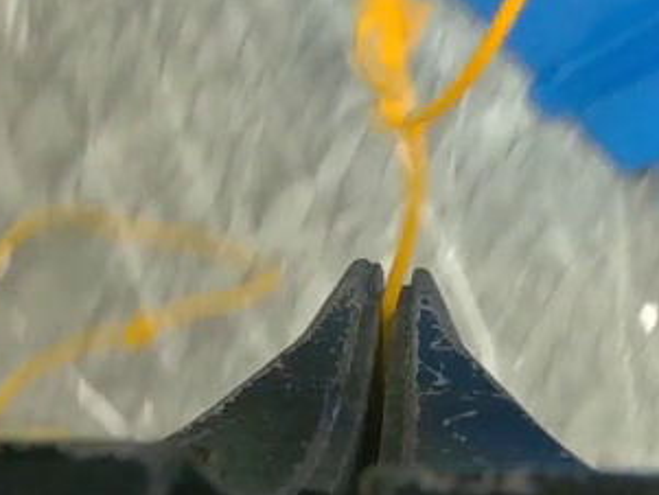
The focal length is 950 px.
The distance between the lens and the point at (14, 55) is 30 cm.
Of the point at (537, 274) and the point at (38, 362), the one nearer the lens is the point at (38, 362).
The straight-line distance between the point at (119, 27) and the point at (316, 53) is 7 cm.
Between the point at (316, 53) and the point at (134, 408), the one closer to the camera is the point at (134, 408).
The estimated distance from the point at (537, 274) to the point at (134, 408) is 16 cm.
In camera coordinates, the point at (119, 27) has a depth of 31 cm.
As the crow flies, the point at (432, 95) to the point at (14, 55) is 15 cm.
